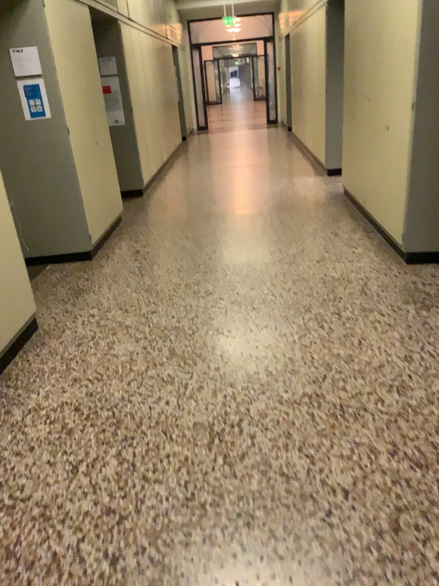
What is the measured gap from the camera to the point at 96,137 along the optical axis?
459 cm

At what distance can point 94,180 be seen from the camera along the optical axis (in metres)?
4.52

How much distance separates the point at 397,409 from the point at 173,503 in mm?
1094

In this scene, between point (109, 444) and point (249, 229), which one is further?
point (249, 229)

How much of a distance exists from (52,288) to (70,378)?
56.9 inches

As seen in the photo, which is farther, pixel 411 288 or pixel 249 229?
pixel 249 229

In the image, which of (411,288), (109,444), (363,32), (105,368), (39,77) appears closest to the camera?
(109,444)

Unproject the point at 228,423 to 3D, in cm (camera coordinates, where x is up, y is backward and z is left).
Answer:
(-63, -225, -5)

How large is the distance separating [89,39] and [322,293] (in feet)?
10.9

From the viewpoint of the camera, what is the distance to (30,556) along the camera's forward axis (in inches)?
66.2

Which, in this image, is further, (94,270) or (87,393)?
(94,270)

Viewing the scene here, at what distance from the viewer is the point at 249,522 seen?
1737 millimetres

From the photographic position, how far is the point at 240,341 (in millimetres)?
2943

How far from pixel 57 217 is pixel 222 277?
1581 millimetres

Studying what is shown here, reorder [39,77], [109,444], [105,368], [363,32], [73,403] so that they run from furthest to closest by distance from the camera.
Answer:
[363,32]
[39,77]
[105,368]
[73,403]
[109,444]

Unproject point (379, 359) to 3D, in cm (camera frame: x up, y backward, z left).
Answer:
(-39, -262, -87)

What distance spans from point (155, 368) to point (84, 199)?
2.17m

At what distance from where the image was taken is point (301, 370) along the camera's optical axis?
2.59 metres

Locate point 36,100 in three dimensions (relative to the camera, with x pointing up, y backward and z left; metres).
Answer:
(1.49, -3.91, 1.46)

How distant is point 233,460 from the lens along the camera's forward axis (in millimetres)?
2027

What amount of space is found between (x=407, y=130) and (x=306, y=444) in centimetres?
237

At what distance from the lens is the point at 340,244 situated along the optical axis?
4371 millimetres

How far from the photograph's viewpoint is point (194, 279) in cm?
388
